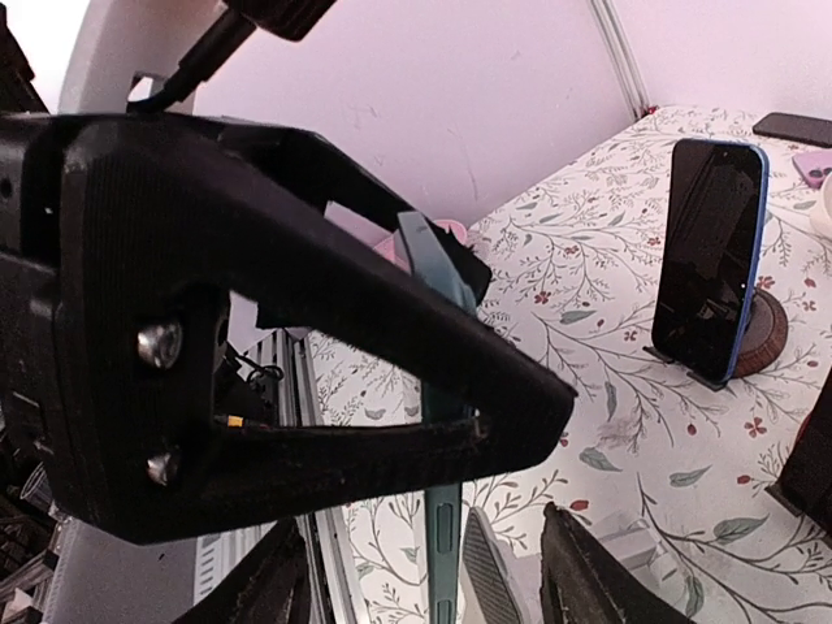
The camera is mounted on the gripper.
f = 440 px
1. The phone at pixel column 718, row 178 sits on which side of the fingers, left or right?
Right.
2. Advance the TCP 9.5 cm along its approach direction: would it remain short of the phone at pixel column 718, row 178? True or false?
True.
